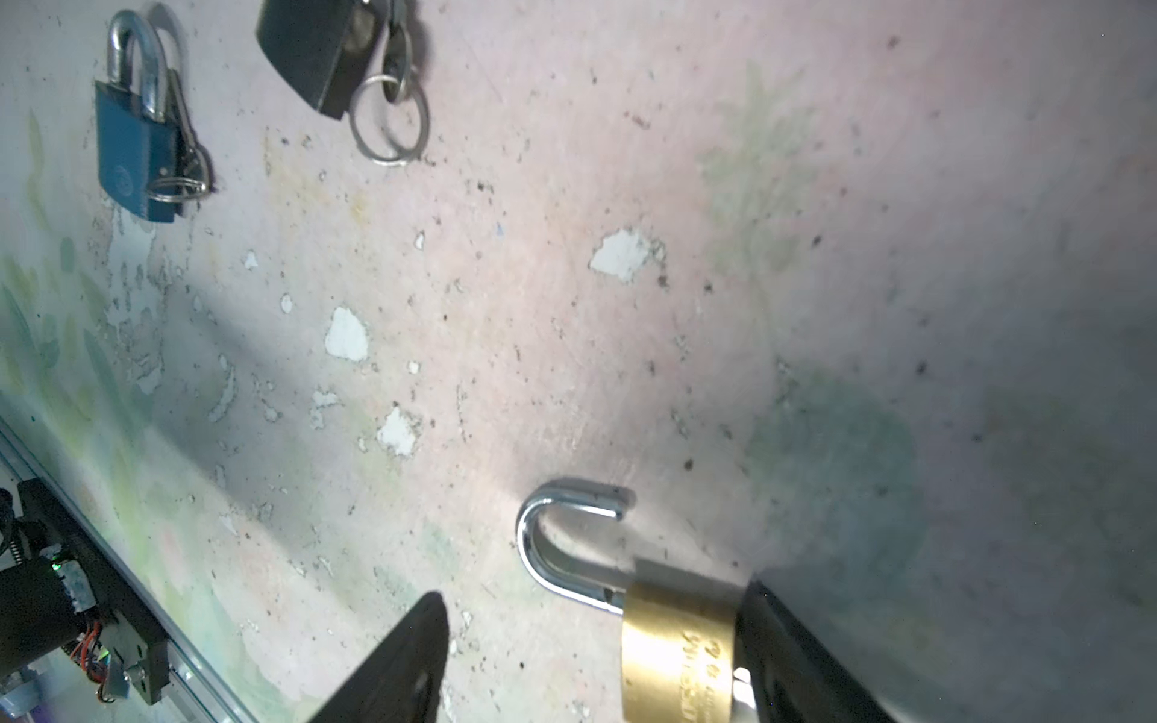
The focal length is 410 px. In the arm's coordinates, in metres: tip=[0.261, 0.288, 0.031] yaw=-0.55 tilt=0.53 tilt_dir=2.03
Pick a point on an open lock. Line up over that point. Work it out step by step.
Open lock: at (680, 657)
Spot straight below the gripper: (613, 565)
Offset right in the image: about 0.021 m
Offset up in the image: about -0.011 m
Image right, in the arm's axes = (cos(yaw), sin(yaw)) = (cos(-0.55), sin(-0.55)) = (0.853, -0.523)
Image up, in the arm's axes = (-sin(yaw), cos(yaw)) = (0.523, 0.853)
Move = offset right * image right + offset up * image up = 0.021 * (0.853, -0.523) + (-0.011) * (0.523, 0.853) = (0.012, -0.020) m
New position = tip + move = (0.261, 0.288) + (0.012, -0.020) = (0.273, 0.268) m
Distance to move = sqrt(0.012^2 + (-0.020)^2) = 0.023 m
Lined up before the move (within 0.02 m)? 0.023 >= 0.02, so no
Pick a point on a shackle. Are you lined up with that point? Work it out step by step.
Shackle: at (564, 538)
Spot straight below the gripper: (613, 565)
Offset right in the image: about -0.015 m
Offset up in the image: about 0.004 m
Image right, in the arm's axes = (cos(yaw), sin(yaw)) = (cos(-0.55), sin(-0.55)) = (0.853, -0.523)
Image up, in the arm's axes = (-sin(yaw), cos(yaw)) = (0.523, 0.853)
Move = offset right * image right + offset up * image up = -0.015 * (0.853, -0.523) + 0.004 * (0.523, 0.853) = (-0.011, 0.011) m
New position = tip + move = (0.261, 0.288) + (-0.011, 0.011) = (0.250, 0.299) m
Distance to move = sqrt((-0.011)^2 + 0.011^2) = 0.016 m
Lined up (within 0.02 m)? 0.016 < 0.02, so yes
